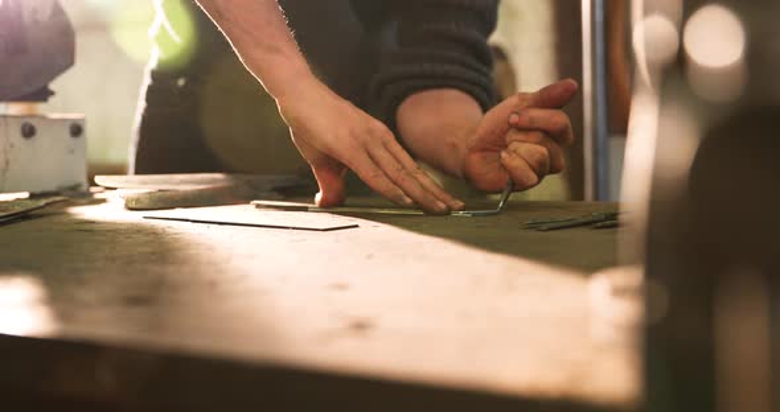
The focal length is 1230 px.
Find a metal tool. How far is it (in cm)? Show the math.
Location: (386, 210)
Edges: (254, 205), (505, 205)
Size in pixels = 505 - 254 = 251 px
Actual size ≈ 23.0 cm
Distance = focal length × actual size / size in pixels = 1230 × 23.0 / 251 = 112.7 cm
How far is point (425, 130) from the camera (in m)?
1.36
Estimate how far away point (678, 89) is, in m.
0.59
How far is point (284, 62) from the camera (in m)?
1.16
